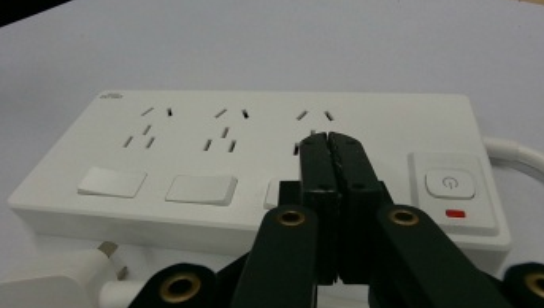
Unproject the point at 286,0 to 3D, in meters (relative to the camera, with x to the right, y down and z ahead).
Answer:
(0.014, -0.148, 0.326)

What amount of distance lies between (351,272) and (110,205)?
4.51 inches

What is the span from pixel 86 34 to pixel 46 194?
230 mm

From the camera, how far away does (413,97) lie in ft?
0.558

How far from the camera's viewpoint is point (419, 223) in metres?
0.067

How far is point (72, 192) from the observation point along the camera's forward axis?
0.531 ft

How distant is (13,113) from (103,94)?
9.5 cm

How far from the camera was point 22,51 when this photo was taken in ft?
1.077

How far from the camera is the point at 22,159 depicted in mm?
223

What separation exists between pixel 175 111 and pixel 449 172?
0.140 m

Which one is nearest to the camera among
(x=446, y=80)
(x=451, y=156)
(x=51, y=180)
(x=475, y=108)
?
(x=451, y=156)

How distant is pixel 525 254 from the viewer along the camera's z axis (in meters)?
0.133

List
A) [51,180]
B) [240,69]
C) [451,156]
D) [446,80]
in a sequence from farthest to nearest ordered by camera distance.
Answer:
[240,69] → [446,80] → [51,180] → [451,156]

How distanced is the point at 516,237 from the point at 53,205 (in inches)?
7.85

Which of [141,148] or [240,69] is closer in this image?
[141,148]

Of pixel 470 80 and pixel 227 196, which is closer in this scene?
pixel 227 196

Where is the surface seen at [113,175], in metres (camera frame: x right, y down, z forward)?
(-0.072, 0.010, 0.164)

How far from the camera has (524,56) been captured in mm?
218

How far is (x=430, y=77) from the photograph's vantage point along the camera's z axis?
0.217 m

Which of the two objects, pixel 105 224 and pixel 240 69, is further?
pixel 240 69

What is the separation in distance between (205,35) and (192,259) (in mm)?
208

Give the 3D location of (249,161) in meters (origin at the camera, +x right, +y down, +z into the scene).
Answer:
(-0.010, 0.003, 0.158)

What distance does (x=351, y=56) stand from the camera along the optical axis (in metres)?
0.246
